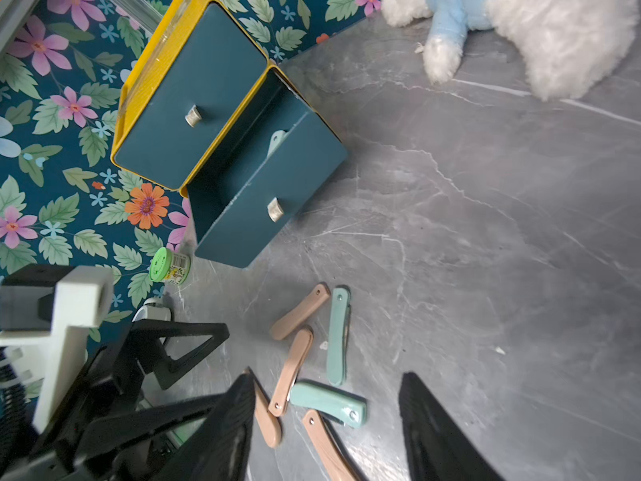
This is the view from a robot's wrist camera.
what is distance of the spot at pixel (x=189, y=268) to the camera Answer: 0.578 m
Tell me: the spot at pixel (x=36, y=67) or the spot at pixel (x=478, y=332), which is nearer the camera? Answer: the spot at pixel (x=478, y=332)
Estimate the distance between the camera and the spot at pixel (x=368, y=171). Answer: 0.364 m
What is the range offset of the spot at pixel (x=108, y=216) behind the spot at pixel (x=439, y=140)? Answer: 0.287 m
Range to the spot at pixel (x=525, y=320)? Answer: 0.219 m
Measure the straight-line distance from the spot at pixel (x=439, y=140) to the spot at pixel (x=368, y=171). Answer: 0.091 m
Please determine how far apart the spot at pixel (x=525, y=320) and the spot at pixel (x=189, y=268) are. Answer: 0.572 m
From the spot at pixel (x=108, y=216), how far is the spot at pixel (x=36, y=67)? Answer: 0.281 m
